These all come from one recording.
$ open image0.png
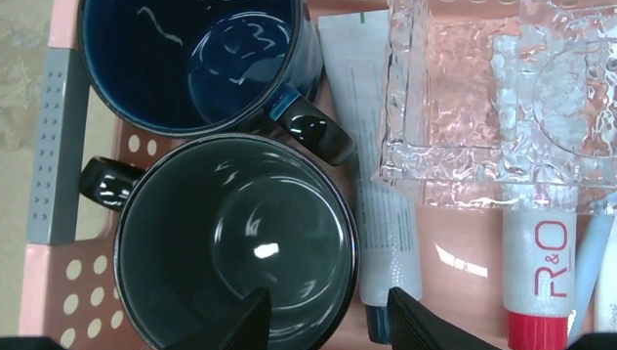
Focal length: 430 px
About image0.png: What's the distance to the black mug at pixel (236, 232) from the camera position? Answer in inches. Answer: Maybe 9.0 inches.
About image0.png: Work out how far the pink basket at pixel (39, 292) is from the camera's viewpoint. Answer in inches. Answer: Approximately 6.8 inches.
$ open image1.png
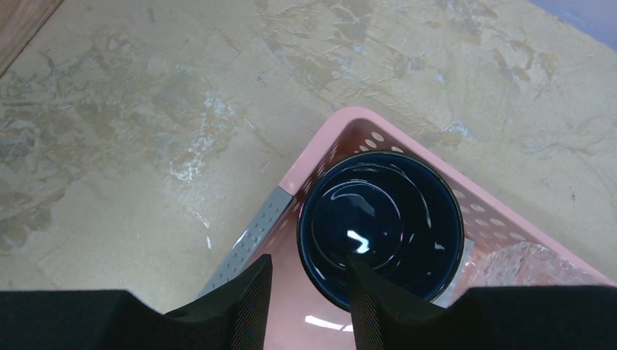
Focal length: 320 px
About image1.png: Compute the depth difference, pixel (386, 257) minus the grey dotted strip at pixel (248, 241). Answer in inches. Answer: I'd say 2.8 inches.
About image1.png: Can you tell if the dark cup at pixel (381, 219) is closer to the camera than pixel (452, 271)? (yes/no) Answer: no
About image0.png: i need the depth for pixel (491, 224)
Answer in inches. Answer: The depth is 8.8 inches.
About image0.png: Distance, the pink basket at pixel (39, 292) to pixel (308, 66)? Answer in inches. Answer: Straight line: 5.6 inches.
